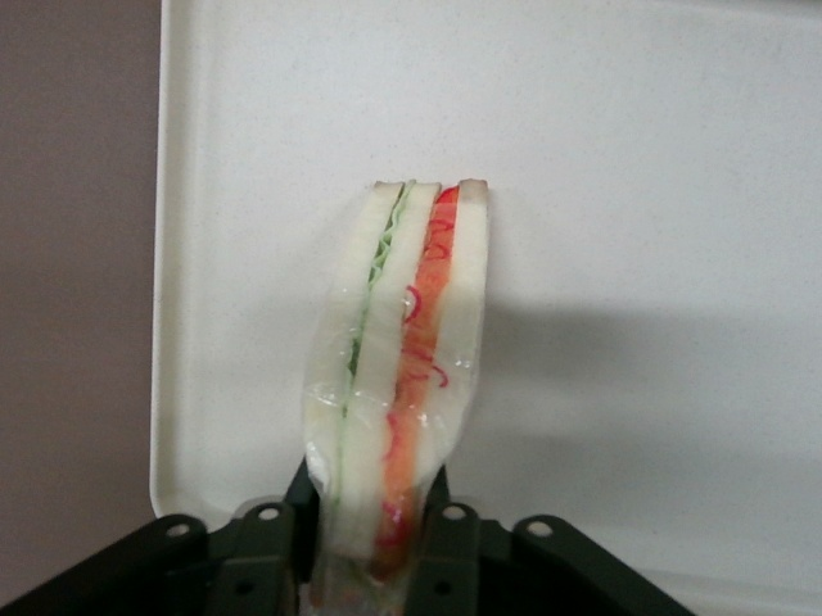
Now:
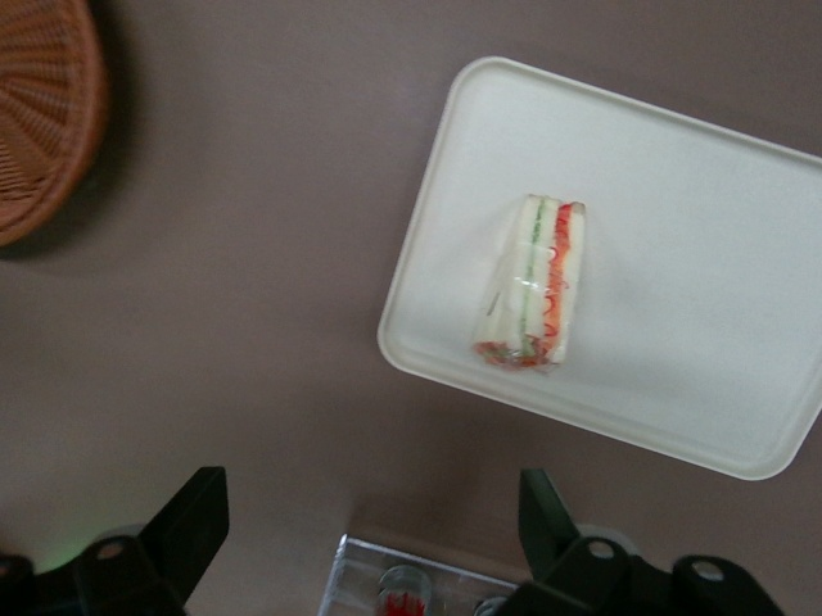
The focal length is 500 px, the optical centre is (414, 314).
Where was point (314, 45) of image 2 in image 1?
out of view
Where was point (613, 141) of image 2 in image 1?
[519, 46]
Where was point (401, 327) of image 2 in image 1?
[197, 479]
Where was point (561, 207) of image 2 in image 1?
[440, 196]
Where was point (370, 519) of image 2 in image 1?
out of view
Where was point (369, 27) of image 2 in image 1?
out of view
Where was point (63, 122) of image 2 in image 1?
out of view
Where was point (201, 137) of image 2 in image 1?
out of view
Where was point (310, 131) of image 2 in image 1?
out of view
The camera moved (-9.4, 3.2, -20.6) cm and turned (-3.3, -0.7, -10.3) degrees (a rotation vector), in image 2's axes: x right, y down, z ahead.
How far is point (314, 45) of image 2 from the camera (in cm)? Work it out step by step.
Same point in image 1: out of view, so can't triangulate
Estimated depth ~ 39.2 cm
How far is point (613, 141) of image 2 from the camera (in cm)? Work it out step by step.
Same point in image 1: (519, 46)
Lens distortion: small
Corrected for the turn = (519, 46) rotated by (3.3, 0.7, 10.3) degrees = (579, 32)
Shift in y = 32 - 141 = -109 px
Pixels from centre = 32 - 314 = -282 px
Depth = (focal length * move down - pixels from centre * move ahead) / shift = (500 * 3.2 - (-282) * (-20.6)) / (-109) = (1600 - 5809.2) / (-109) = -4209.2 / (-109) = 38.6 cm
